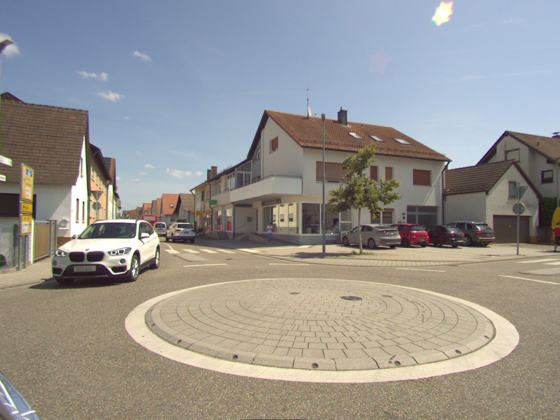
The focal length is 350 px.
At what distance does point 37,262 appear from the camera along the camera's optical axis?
13720 mm

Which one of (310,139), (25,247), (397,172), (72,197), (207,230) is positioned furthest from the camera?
(207,230)

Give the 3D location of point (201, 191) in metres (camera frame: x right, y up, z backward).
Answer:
(-10.59, 2.38, -46.97)

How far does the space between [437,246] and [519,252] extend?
445 cm

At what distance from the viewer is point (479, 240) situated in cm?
2376

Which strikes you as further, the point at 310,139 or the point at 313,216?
the point at 313,216

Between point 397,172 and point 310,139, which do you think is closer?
point 310,139

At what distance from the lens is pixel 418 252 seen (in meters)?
19.2

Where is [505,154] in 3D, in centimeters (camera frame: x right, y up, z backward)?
(2144, 517, -3344)

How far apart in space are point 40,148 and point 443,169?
28.4 m

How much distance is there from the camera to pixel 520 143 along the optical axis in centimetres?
3203

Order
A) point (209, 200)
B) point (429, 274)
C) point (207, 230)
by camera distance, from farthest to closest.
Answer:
1. point (207, 230)
2. point (209, 200)
3. point (429, 274)

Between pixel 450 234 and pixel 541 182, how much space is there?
15463 mm

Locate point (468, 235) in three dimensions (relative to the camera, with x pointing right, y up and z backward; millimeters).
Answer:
(13188, -1729, -24571)

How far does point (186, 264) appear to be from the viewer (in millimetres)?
12903

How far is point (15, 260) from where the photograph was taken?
12477 millimetres

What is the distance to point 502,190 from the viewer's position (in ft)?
86.4

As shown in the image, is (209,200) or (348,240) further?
(209,200)

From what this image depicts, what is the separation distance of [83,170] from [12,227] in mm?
10057

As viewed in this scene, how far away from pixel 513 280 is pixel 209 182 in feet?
118

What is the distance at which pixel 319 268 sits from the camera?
11.9 metres

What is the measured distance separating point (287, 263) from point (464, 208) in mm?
19398

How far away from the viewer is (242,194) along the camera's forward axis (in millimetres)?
29412
